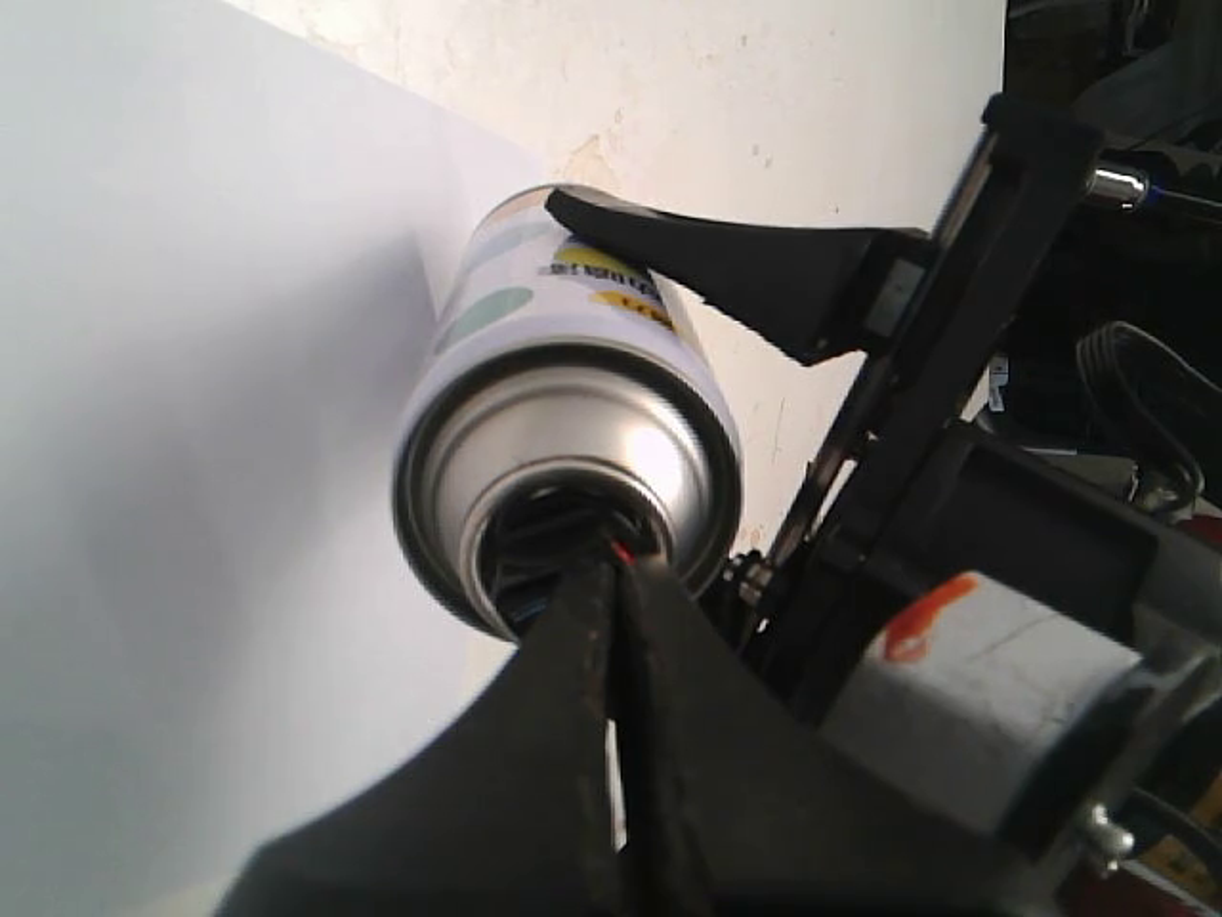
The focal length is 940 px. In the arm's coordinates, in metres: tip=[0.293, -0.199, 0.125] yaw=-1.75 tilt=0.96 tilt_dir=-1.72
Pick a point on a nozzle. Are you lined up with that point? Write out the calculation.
Nozzle: pixel (558, 526)
Where the gripper would land, going straight down: (51, 437)
Gap right in the image ≈ 0.012 m
Gap up in the image ≈ 0.009 m (measured parallel to the ground, though from here the point appears below the landing spot)
Image right, in the arm's axes = (cos(yaw), sin(yaw)) = (cos(-1.75), sin(-1.75)) = (-0.178, -0.984)
Image up, in the arm's axes = (-sin(yaw), cos(yaw)) = (0.984, -0.178)
Move = gap right × image right + gap up × image up = 0.012 × (-0.178, -0.984) + 0.009 × (0.984, -0.178) = (0.007, -0.013) m
New position = tip + move = (0.293, -0.199) + (0.007, -0.013) = (0.300, -0.212) m
Length of the move = √(0.007² + (-0.013)²) = 0.015 m
Lined up (within 0.02 m)? 0.015 < 0.02, so yes
